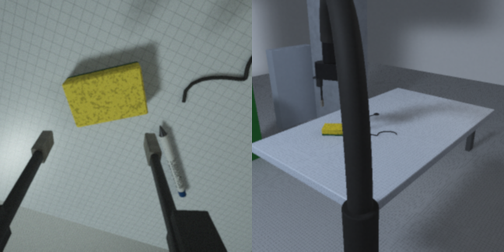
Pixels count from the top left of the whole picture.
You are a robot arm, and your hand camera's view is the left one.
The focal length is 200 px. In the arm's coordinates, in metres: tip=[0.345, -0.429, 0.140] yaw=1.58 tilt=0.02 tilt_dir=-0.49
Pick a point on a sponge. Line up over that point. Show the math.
Sponge: at (106, 94)
Where the gripper would land: (103, 103)
Error right in the image: about 0.004 m
Error up in the image: about 0.010 m
Image right, in the arm's axes = (cos(yaw), sin(yaw)) = (cos(1.58), sin(1.58)) = (-0.009, 1.000)
Image up, in the arm's axes = (-sin(yaw), cos(yaw)) = (-1.000, -0.009)
Move = error right * image right + error up * image up = 0.004 * (-0.009, 1.000) + 0.010 * (-1.000, -0.009) = (-0.010, 0.004) m
Goal = tip + move = (0.345, -0.429) + (-0.010, 0.004) = (0.335, -0.425) m
Distance to move = sqrt((-0.010)^2 + 0.004^2) = 0.011 m
Lined up already (within 0.02 m)? 0.011 < 0.02, so yes
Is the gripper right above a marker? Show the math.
Marker: at (172, 162)
Where the gripper would land: (103, 103)
Error right in the image: about 0.098 m
Error up in the image: about -0.094 m
Image right, in the arm's axes = (cos(yaw), sin(yaw)) = (cos(1.58), sin(1.58)) = (-0.009, 1.000)
Image up, in the arm's axes = (-sin(yaw), cos(yaw)) = (-1.000, -0.009)
Move = error right * image right + error up * image up = 0.098 * (-0.009, 1.000) + (-0.094) * (-1.000, -0.009) = (0.093, 0.099) m
Goal = tip + move = (0.345, -0.429) + (0.093, 0.099) = (0.438, -0.330) m
Distance to move = sqrt(0.093^2 + 0.099^2) = 0.136 m
Lined up (within 0.02 m)? 0.136 >= 0.02, so no
